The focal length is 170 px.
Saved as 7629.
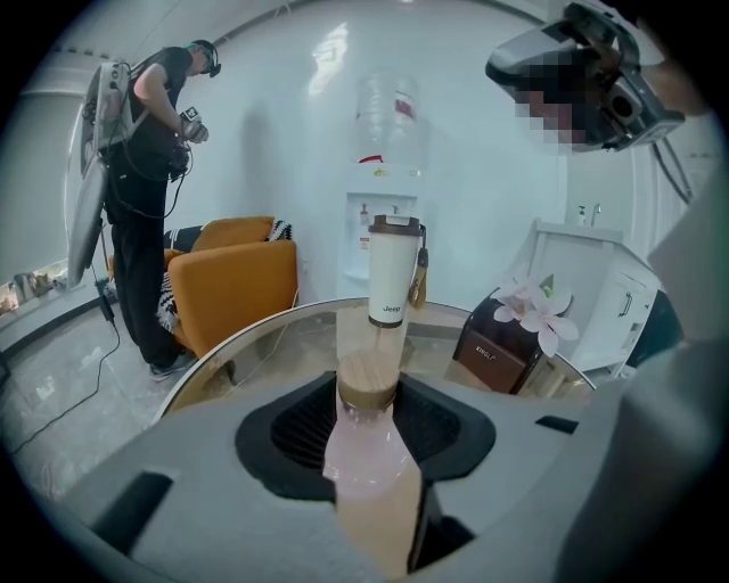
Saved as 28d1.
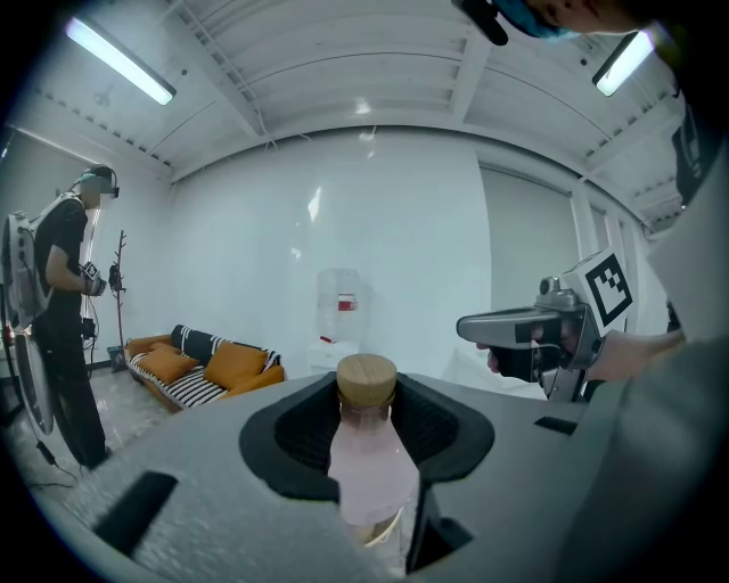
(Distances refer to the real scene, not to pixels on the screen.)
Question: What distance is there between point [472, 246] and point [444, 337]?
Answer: Around 29 in.

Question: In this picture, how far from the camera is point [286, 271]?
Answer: Around 53 in.

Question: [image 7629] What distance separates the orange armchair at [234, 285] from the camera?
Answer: Around 22 in.

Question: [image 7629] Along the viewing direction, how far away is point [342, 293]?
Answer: Around 27 in.

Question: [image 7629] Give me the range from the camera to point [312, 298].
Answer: Around 43 in.

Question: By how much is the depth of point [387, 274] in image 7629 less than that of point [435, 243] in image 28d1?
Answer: 38 in.

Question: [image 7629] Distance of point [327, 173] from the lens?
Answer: Around 32 in.

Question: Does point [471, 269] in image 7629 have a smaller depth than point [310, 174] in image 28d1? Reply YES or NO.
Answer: YES.

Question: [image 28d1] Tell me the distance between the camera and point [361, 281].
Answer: Around 50 in.

